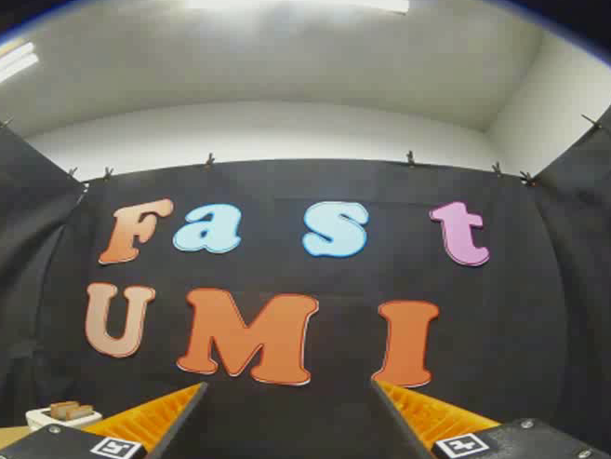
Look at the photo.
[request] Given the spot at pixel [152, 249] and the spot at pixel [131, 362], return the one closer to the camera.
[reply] spot at pixel [131, 362]
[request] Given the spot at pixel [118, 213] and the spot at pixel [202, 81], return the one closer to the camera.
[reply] spot at pixel [118, 213]
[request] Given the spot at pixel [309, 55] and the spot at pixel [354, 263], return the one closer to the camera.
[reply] spot at pixel [354, 263]
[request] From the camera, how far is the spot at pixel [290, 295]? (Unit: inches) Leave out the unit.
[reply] 24.1
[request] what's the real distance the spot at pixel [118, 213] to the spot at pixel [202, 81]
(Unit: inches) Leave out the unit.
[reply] 45.8
